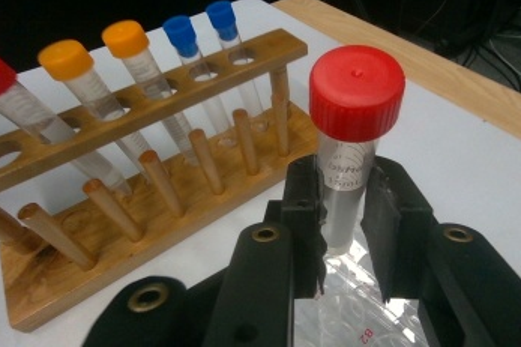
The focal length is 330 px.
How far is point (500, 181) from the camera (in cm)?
25.7
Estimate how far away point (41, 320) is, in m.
0.192
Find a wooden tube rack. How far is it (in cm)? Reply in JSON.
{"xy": [48, 283], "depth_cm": 19.6}
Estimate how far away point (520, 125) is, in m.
0.329
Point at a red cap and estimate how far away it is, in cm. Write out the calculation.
Location: (358, 81)
Edge pixels: (357, 45), (357, 141)
Span in pixels = 141 − 45 = 96 px
Actual span ≈ 1.8 cm
Depth = focal length × actual span / span in pixels = 330 × 1.8 / 96 = 6.2 cm
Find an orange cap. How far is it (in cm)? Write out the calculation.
Location: (126, 41)
Edge pixels: (108, 47), (143, 30)
Span in pixels = √((143 − 108)² + (47 − 30)²) = 39 px
Actual span ≈ 2.0 cm
Depth = focal length × actual span / span in pixels = 330 × 2.0 / 39 = 16.9 cm
